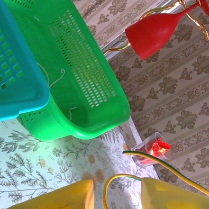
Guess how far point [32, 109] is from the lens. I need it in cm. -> about 22.2 centimeters
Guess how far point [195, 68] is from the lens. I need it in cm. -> about 69.7 centimeters
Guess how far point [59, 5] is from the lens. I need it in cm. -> about 51.8 centimeters
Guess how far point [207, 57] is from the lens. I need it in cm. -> about 68.1 centimeters
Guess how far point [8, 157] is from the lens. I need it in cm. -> about 28.7 centimeters
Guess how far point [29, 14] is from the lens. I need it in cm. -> about 50.9 centimeters
